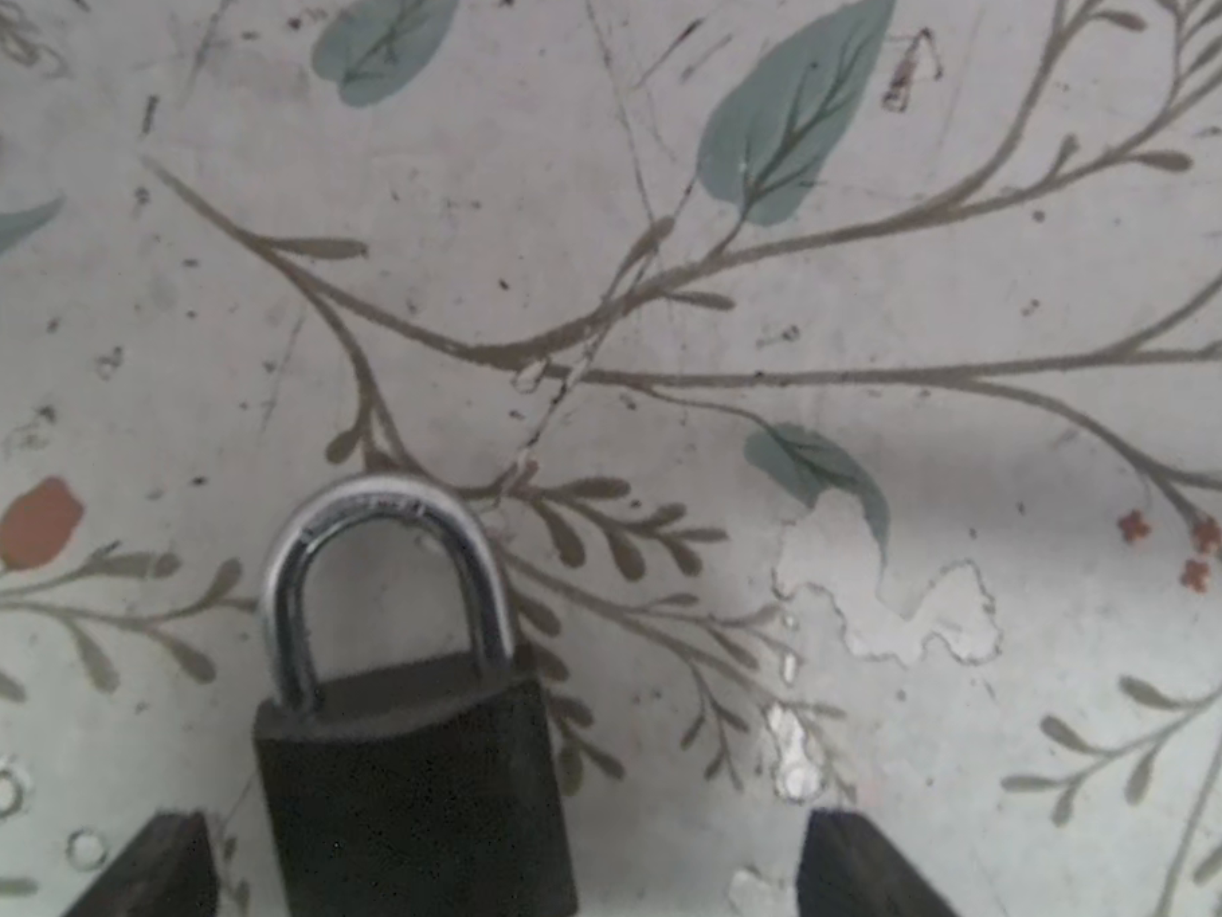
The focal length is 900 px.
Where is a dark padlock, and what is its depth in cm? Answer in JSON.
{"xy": [408, 755], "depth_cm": 9.5}
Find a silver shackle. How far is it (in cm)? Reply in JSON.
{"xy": [372, 498], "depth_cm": 10.3}
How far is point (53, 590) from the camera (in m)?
0.10
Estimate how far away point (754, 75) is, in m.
0.10
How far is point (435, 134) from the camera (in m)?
0.10
